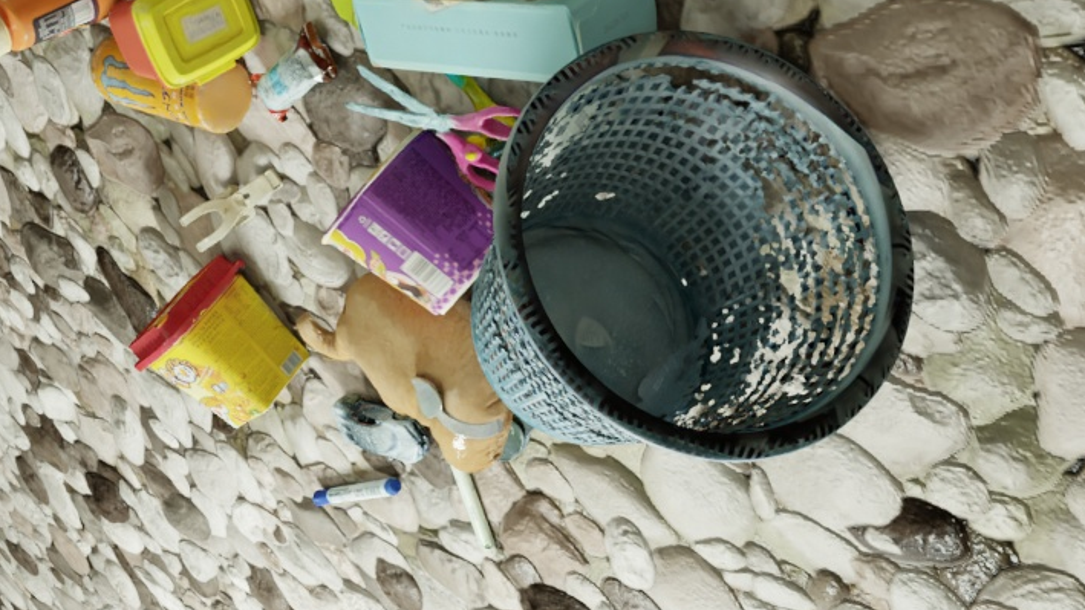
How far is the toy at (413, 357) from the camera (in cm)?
108.4
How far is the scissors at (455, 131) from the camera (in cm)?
88.9
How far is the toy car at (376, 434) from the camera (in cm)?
122.6
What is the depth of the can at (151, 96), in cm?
113.0
